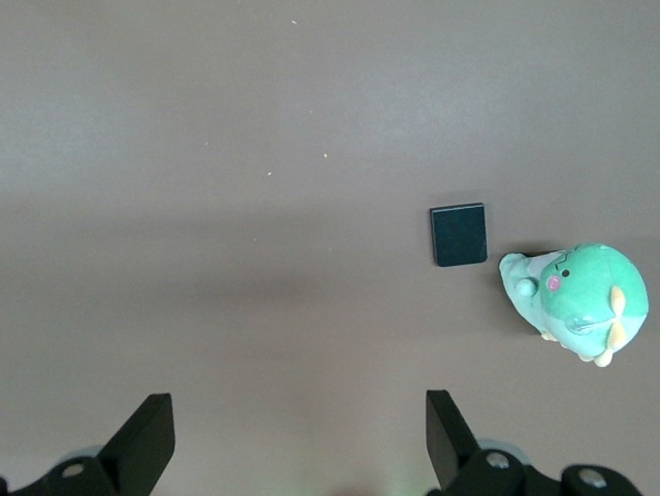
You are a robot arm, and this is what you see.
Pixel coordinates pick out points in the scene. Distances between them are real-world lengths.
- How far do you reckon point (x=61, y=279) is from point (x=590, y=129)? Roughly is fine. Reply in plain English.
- 79 cm
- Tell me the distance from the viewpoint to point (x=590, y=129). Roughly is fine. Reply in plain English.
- It's about 56 cm away.
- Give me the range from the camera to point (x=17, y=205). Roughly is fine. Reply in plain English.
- It's roughly 64 cm from the lens.
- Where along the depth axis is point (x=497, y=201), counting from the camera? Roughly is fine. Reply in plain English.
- Estimated at 59 cm.
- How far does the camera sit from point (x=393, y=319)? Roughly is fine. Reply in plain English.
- Point (x=393, y=319) sits about 63 cm away.
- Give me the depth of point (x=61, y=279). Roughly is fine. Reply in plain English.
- 66 cm or so.
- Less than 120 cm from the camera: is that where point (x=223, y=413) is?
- yes
